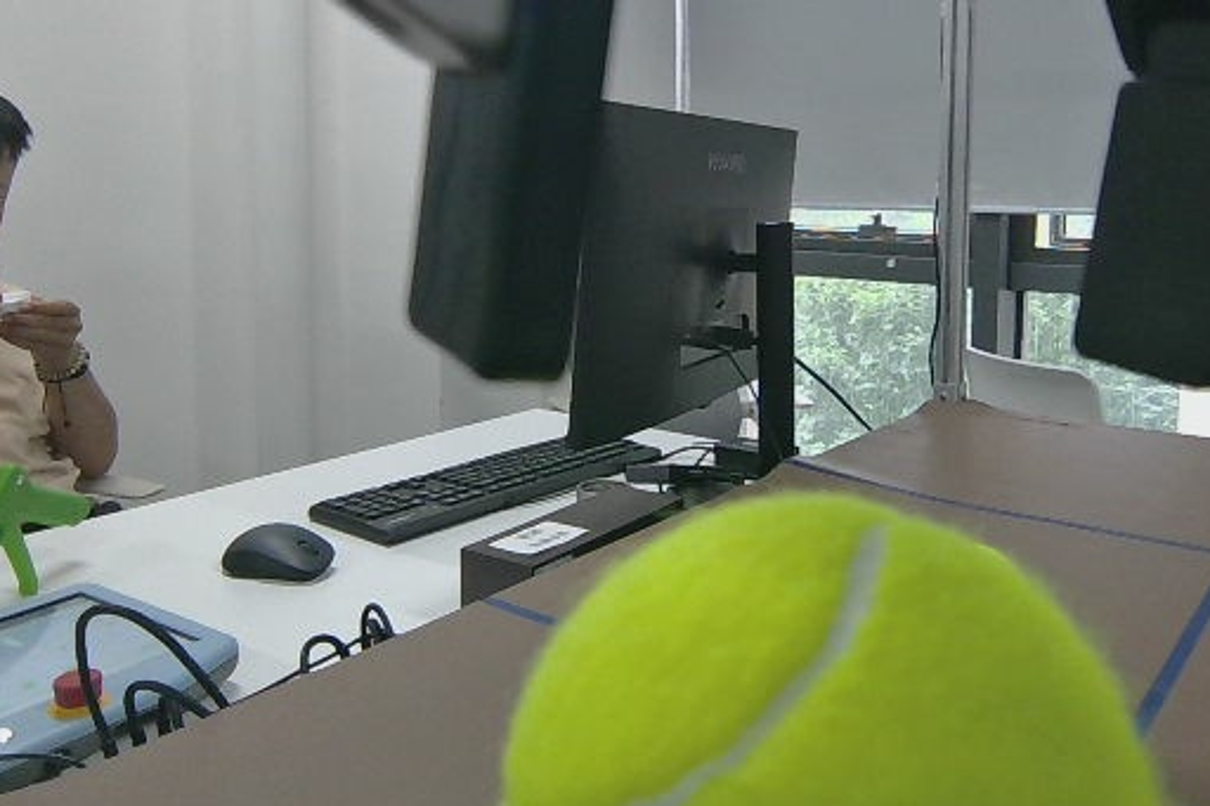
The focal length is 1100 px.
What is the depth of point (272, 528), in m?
1.06
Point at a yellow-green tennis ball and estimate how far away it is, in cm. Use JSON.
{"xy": [807, 660], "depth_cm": 8.5}
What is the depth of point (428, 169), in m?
0.11
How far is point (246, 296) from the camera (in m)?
2.53
